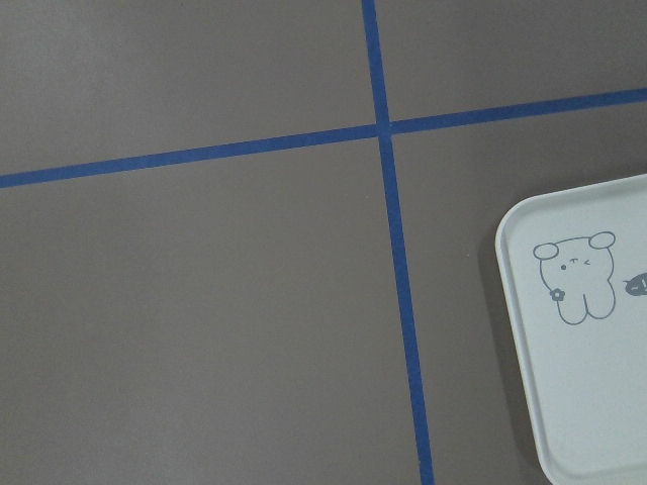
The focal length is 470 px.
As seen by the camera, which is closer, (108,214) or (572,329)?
(572,329)

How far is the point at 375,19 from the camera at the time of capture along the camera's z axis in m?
0.357

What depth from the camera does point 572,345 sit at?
13.63 inches

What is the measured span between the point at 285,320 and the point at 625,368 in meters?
0.253

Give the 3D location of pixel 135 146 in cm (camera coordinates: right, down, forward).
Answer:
(-14.7, -7.8, 36.7)

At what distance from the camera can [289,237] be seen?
0.361 m

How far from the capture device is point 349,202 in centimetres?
35.8

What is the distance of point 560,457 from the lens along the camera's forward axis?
0.346 m

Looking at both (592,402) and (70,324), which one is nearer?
(592,402)

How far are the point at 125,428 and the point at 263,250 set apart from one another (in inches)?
6.97

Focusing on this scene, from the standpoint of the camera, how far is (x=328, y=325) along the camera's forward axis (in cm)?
35.9

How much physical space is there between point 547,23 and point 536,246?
166 millimetres

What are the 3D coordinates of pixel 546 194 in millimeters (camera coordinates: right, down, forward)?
(160, -36, 337)

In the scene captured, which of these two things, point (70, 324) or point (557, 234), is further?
point (70, 324)

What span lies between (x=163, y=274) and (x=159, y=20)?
0.198m

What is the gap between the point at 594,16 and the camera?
1.141ft

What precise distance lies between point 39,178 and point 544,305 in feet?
1.314

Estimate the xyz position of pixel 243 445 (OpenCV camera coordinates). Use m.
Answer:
(-0.062, 0.154, 0.362)

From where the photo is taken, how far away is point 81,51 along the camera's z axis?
0.370 metres

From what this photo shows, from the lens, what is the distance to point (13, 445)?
1.221 feet

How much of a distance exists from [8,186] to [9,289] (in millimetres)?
82
